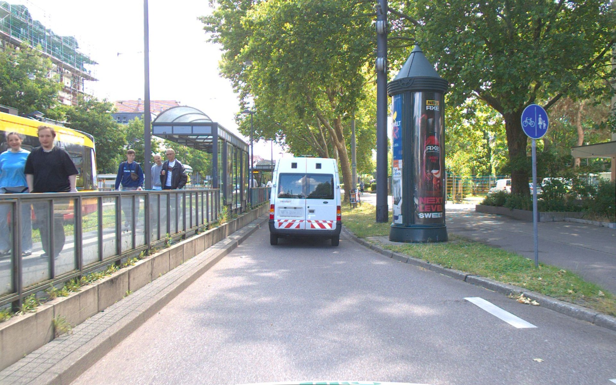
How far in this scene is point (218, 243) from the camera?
1311cm

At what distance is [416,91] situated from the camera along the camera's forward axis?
46.4 feet

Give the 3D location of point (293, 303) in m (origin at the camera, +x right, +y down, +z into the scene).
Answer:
(-0.26, 1.46, 6.98)

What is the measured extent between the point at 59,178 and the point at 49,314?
3.30 m

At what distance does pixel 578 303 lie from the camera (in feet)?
21.6

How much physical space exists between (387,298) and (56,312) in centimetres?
429

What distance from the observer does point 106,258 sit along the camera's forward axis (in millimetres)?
6165

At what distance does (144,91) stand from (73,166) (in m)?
1.72

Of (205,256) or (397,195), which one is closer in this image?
(205,256)

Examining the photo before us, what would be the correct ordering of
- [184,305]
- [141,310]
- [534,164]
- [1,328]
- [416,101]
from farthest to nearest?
1. [534,164]
2. [416,101]
3. [184,305]
4. [141,310]
5. [1,328]

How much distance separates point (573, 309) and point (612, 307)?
46 cm

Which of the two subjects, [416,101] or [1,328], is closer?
[1,328]

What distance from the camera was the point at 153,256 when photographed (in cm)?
799

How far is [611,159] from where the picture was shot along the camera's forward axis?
85.8 feet

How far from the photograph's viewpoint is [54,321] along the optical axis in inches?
182

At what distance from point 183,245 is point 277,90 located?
1715 centimetres

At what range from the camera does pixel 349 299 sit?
722 centimetres

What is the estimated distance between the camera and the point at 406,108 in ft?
46.8

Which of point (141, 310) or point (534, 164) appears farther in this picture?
point (534, 164)

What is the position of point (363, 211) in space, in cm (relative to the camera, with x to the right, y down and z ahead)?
(301, 125, 3109)

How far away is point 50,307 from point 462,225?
15.9 metres

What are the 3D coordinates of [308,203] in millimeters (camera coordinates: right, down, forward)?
(-106, 348, 13095)

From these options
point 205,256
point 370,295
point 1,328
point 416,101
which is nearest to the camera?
point 1,328
